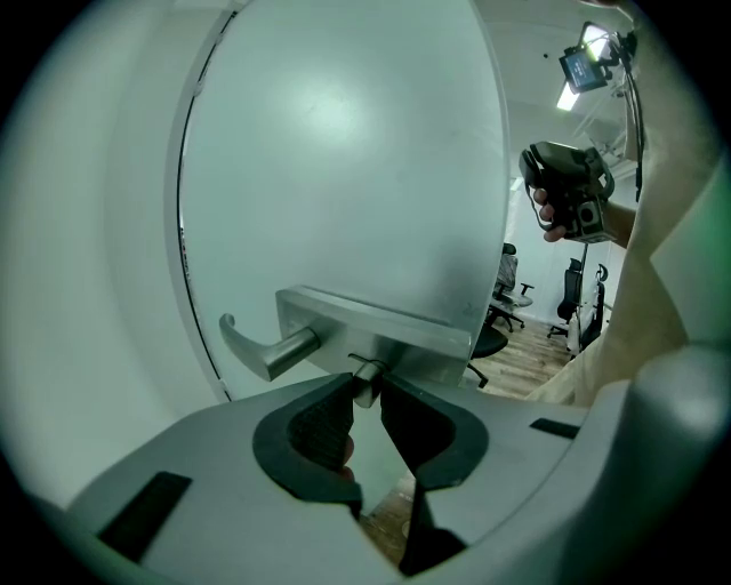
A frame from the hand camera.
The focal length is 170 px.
Question: which is nearer, the spot at pixel (498, 386) or the spot at pixel (516, 294)
Answer: spot at pixel (498, 386)

Question: Not the pixel distance, the real one: how far is the spot at pixel (504, 375) from the spot at pixel (500, 283), in m?
Answer: 1.41

Question: Length of the straight line joining the spot at pixel (498, 386) and the spot at pixel (512, 269), in m?
Answer: 1.93

